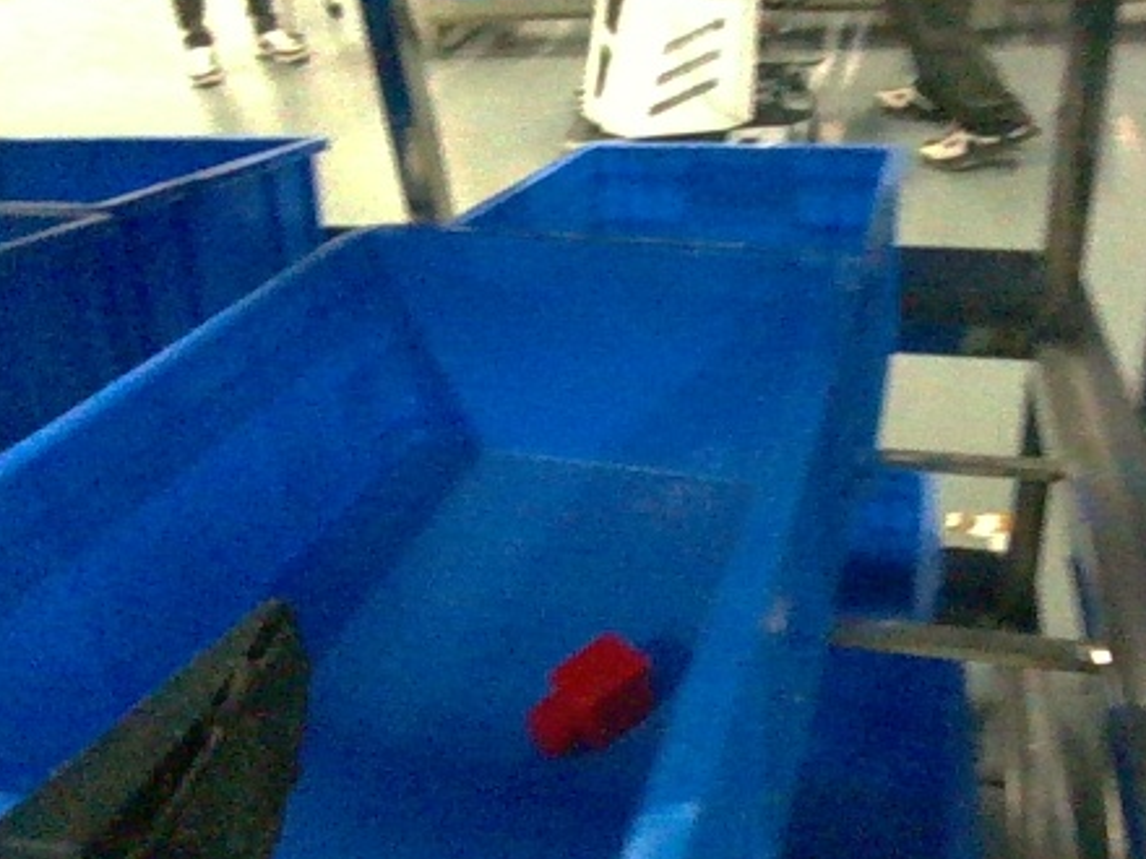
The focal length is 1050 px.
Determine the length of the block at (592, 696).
Approx. 6.4 cm
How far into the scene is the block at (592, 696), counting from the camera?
Approx. 46.9 cm
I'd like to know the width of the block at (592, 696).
Approx. 4.3 cm
